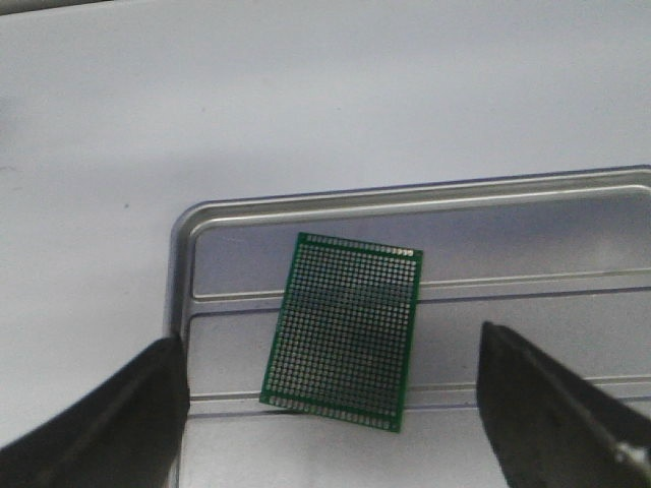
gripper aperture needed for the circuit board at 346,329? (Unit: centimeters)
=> Best guess: 6.1 cm.
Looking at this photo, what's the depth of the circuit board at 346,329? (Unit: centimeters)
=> Around 22.4 cm.
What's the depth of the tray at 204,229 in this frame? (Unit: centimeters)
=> Looks like 25.2 cm.
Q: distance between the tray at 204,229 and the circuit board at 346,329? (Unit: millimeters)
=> That's roughly 88 mm.
